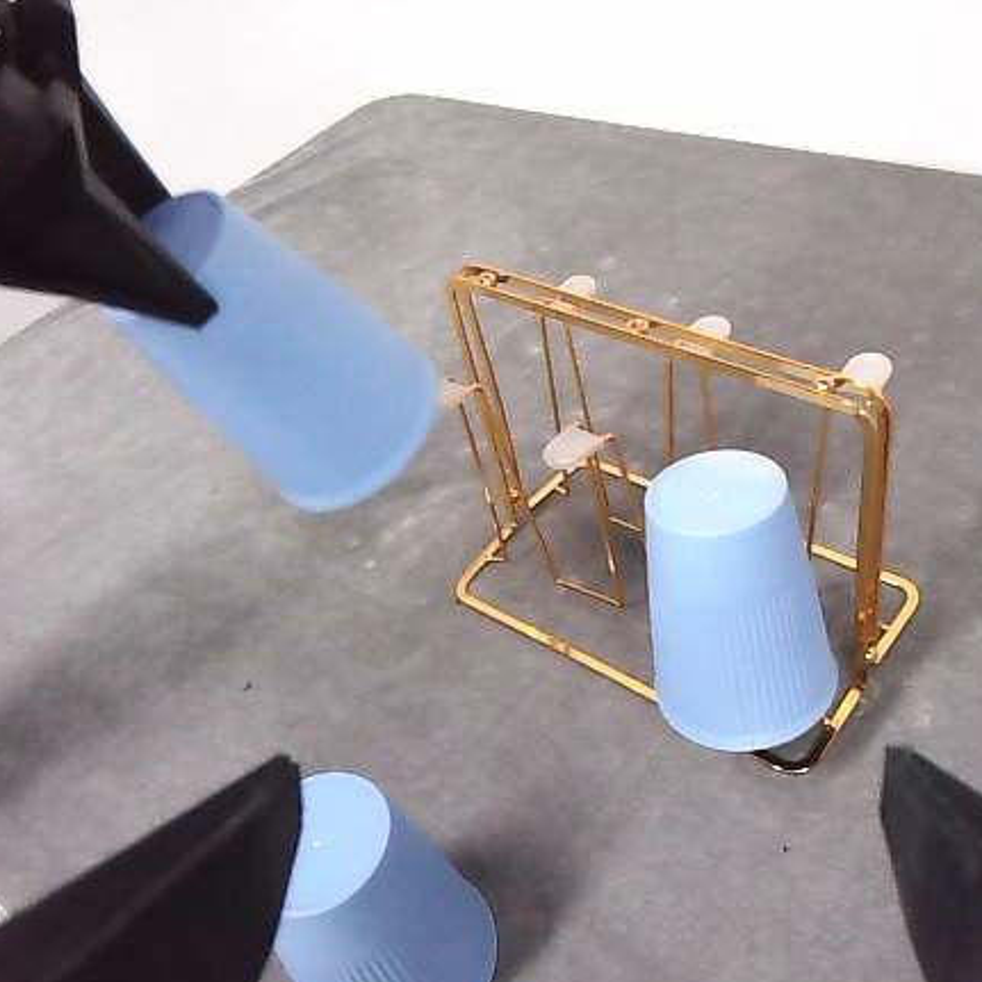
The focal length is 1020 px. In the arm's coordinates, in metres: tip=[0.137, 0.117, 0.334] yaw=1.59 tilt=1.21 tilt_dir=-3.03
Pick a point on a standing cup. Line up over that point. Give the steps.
Standing cup: pixel (379, 917)
Going straight down, the gripper lands: below the picture
Error right in the picture ≈ -0.125 m
Error up in the picture ≈ 0.105 m
Picture right, in the arm's axes = (cos(yaw), sin(yaw)) = (cos(1.59), sin(1.59)) = (-0.019, 1.000)
Picture up, in the arm's axes = (-sin(yaw), cos(yaw)) = (-1.000, -0.019)
Move = error right × picture right + error up × picture up = -0.125 × (-0.019, 1.000) + 0.105 × (-1.000, -0.019) = (-0.103, -0.127) m
New position = tip + move = (0.137, 0.117) + (-0.103, -0.127) = (0.034, -0.010) m
Length of the move = √((-0.103)² + (-0.127)²) = 0.164 m
Lined up to begin with (within 0.02 m)? 0.164 ≥ 0.02, so no
